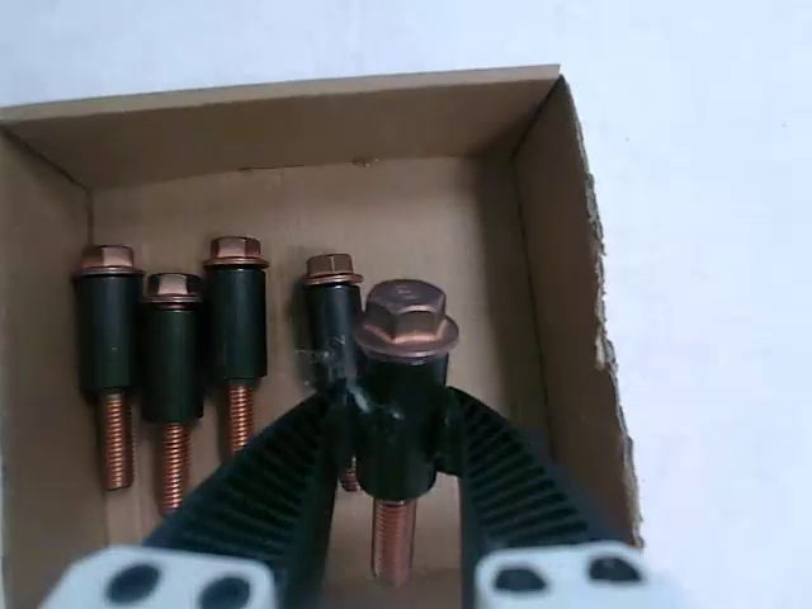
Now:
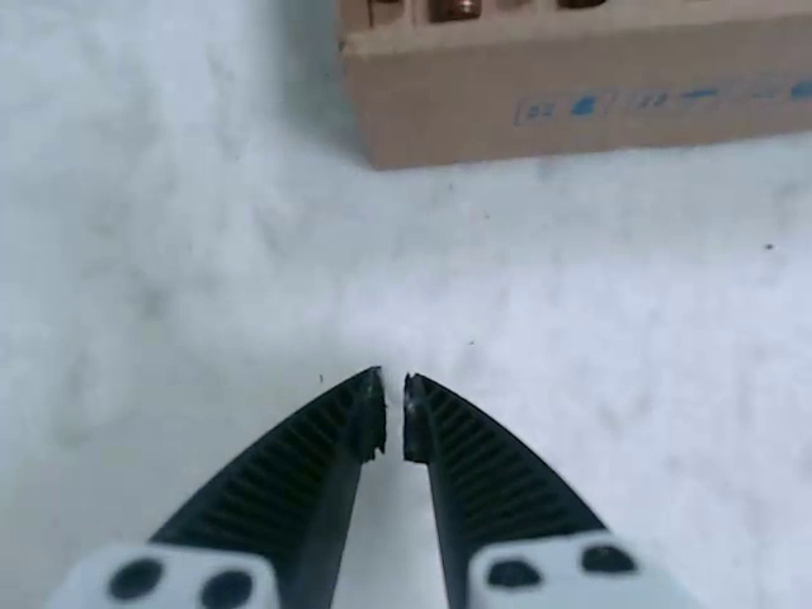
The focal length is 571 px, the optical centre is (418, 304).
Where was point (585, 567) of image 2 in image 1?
on the gripper
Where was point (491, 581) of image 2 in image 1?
on the gripper
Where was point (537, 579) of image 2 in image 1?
on the gripper
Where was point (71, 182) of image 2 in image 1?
out of view
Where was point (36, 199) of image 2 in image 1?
out of view
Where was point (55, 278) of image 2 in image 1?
out of view
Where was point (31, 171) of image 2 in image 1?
out of view
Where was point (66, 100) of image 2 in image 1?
out of view
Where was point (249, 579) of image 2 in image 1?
on the gripper
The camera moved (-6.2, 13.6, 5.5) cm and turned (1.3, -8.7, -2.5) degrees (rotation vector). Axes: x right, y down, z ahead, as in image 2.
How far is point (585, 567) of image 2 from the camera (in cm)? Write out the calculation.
Same point in image 1: it moves with the camera, so can't triangulate
Depth by eye ≈ 7.8 cm
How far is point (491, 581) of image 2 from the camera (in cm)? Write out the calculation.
Same point in image 1: it moves with the camera, so can't triangulate
Depth by eye ≈ 7.5 cm
